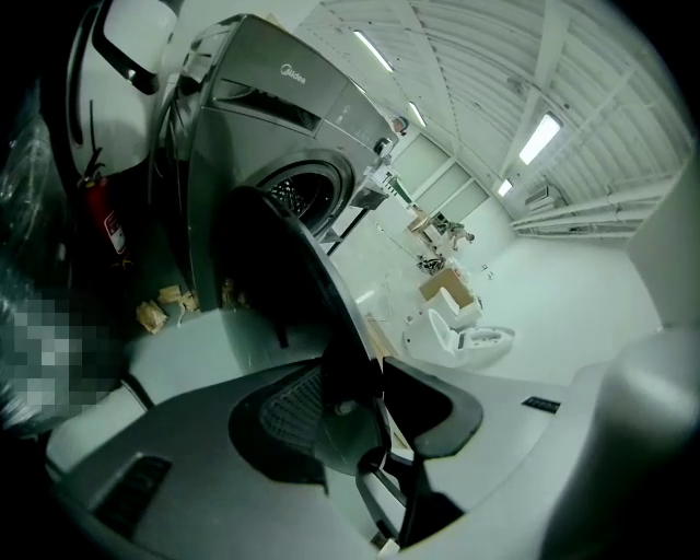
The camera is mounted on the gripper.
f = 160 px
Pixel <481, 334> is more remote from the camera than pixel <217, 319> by 0.8 meters.
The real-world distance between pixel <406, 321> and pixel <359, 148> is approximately 1.8 meters.
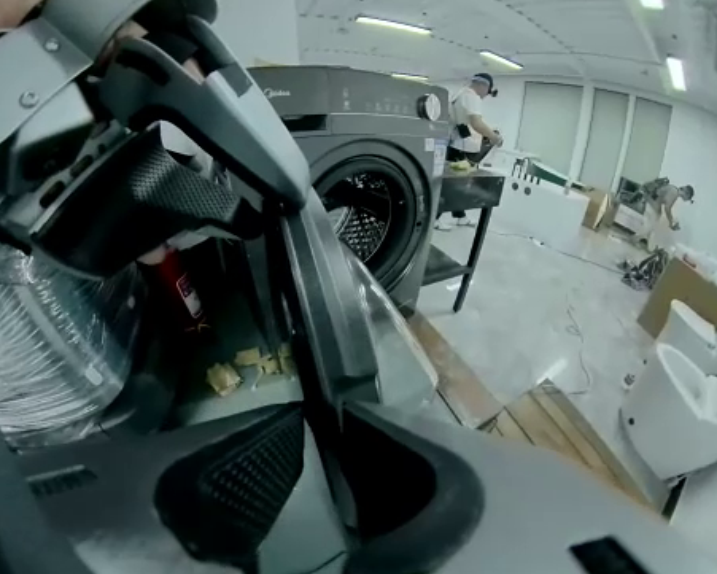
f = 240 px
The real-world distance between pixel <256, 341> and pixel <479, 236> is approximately 1.2 meters.
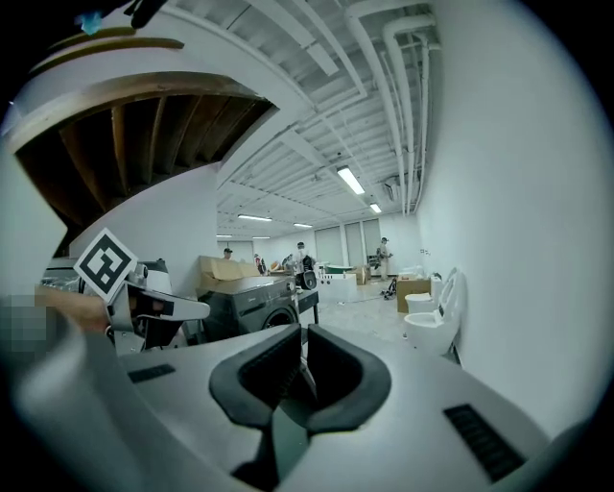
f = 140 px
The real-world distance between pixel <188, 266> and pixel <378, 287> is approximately 4.6 meters.
